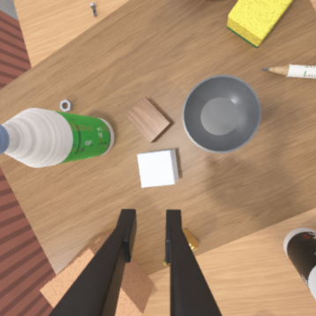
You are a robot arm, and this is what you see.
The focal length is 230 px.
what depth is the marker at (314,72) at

I'd say 12 inches.

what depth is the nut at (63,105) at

I'd say 17 inches.

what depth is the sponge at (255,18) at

I'd say 12 inches.

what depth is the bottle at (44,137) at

I'd say 10 inches.

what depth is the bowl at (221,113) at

I'd say 14 inches.

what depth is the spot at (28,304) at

I'd say 27 inches.

